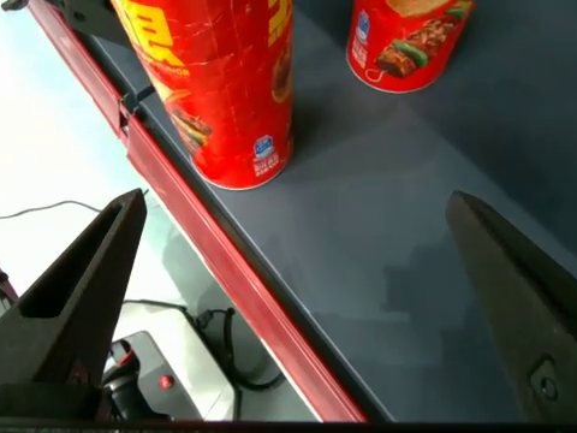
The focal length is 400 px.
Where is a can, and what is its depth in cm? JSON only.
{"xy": [405, 30], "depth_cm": 21.4}
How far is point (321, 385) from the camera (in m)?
0.208
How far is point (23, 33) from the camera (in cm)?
148.9
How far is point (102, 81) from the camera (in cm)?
28.3
